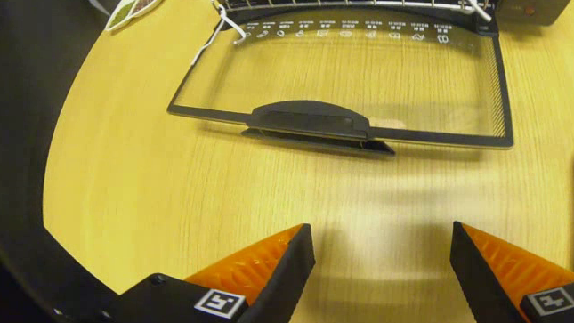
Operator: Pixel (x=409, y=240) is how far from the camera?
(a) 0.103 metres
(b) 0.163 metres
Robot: b
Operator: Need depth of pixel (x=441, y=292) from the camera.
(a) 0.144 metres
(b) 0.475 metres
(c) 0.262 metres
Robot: a
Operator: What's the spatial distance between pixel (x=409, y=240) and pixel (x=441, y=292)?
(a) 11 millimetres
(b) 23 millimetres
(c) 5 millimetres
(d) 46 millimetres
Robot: d
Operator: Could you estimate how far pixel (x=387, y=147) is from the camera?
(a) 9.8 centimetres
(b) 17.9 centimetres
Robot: b
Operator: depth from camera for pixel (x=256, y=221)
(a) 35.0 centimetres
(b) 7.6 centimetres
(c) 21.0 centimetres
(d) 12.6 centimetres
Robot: c
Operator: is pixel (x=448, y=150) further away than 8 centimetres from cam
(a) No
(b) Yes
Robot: b
